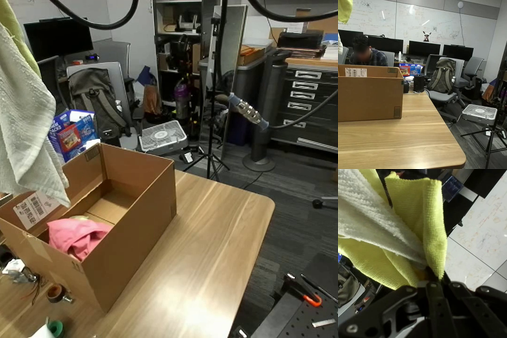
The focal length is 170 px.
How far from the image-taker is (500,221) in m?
2.674

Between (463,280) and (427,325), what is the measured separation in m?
2.962

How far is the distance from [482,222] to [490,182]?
0.571m

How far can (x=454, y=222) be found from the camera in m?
2.472

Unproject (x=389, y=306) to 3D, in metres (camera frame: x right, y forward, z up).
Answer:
(-0.020, 0.099, -0.031)

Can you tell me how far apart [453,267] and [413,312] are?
9.479 feet

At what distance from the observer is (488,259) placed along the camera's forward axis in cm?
279.3

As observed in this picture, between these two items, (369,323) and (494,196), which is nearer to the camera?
(369,323)

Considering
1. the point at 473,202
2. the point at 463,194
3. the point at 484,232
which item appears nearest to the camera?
the point at 473,202

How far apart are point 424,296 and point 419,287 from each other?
12 millimetres

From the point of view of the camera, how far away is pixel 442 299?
0.104 meters

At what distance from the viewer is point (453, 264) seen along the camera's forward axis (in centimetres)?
294.8

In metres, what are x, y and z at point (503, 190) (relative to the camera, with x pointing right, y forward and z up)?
(1.143, 2.609, 0.910)

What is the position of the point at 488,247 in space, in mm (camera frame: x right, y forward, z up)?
(1004, 2767, 91)

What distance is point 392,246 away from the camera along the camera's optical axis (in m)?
0.153

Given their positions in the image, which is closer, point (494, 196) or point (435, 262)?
point (435, 262)

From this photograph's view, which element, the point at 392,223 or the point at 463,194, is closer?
the point at 392,223

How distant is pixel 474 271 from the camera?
2.878 metres

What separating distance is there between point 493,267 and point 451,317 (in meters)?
2.912

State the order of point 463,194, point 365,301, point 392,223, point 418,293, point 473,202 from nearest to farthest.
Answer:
point 418,293 < point 392,223 < point 473,202 < point 463,194 < point 365,301

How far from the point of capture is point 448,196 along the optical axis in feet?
7.924

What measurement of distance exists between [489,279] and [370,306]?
296.2cm

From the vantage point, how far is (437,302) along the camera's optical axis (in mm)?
99
